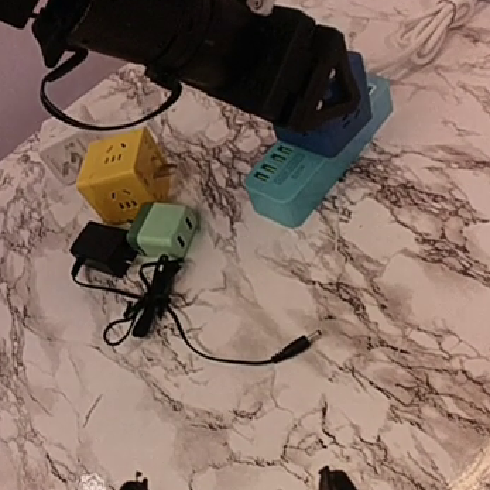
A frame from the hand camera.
<question>After a horizontal flip of the picture, would the small green cube socket seen at (164, 229) sit further to the right or left than the teal power strip?</question>
<answer>Right.</answer>
<question>Suppose a robot must pull the small green cube socket seen at (164, 229), not push it, so it ends up further off-centre in the image. Which side of the small green cube socket seen at (164, 229) should the gripper hold, right or left?</question>
<answer>Left.</answer>
<question>Keeping the black adapter plug visible while masking the teal power strip, from which side of the image should a card slide in: right or left?</question>
<answer>Right.</answer>
<question>To group a napkin with the black adapter plug, which side of the photo, right or left, should it be placed on?</question>
<answer>Left.</answer>
